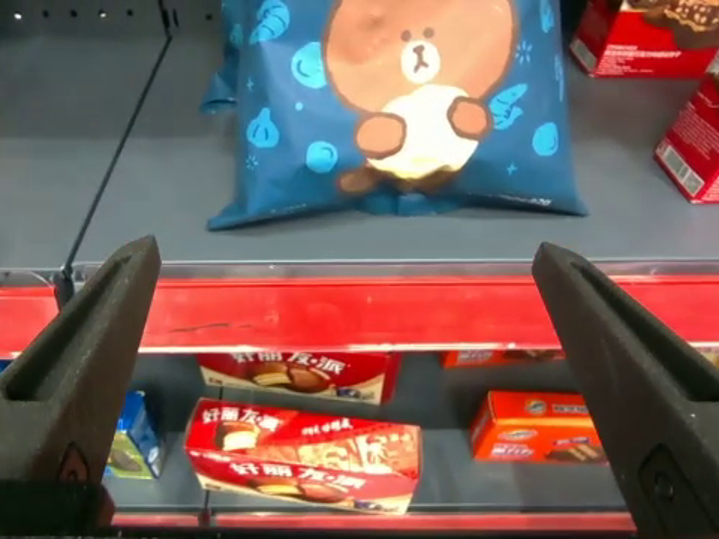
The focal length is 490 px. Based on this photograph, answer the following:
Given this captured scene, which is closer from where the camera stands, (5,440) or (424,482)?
(5,440)

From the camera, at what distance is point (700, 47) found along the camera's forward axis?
0.383 m

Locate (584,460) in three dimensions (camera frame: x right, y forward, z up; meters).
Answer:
(0.260, 0.595, -0.223)

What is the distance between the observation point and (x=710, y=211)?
0.292 meters

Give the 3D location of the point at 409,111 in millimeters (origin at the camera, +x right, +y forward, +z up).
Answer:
(22, 223, 71)

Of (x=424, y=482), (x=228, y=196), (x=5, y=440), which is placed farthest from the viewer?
(x=424, y=482)

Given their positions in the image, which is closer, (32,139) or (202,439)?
(32,139)

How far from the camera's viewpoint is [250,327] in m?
0.248

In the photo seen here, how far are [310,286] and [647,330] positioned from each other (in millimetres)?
170

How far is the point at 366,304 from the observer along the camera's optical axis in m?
0.254

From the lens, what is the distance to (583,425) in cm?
54.2

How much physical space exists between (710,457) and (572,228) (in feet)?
0.730

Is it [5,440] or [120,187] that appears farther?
[120,187]

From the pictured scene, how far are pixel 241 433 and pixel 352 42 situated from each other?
402mm

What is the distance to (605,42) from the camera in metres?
0.377

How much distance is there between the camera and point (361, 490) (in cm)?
50.6

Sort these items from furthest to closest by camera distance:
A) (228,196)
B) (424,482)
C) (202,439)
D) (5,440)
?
(424,482) > (202,439) > (228,196) > (5,440)

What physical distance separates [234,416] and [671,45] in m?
0.497

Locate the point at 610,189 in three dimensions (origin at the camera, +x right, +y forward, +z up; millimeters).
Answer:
(147, 302, 47)

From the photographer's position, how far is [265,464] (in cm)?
48.5

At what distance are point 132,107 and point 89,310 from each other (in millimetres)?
304

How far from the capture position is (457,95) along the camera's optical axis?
22.5 cm

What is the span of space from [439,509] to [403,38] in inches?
20.16
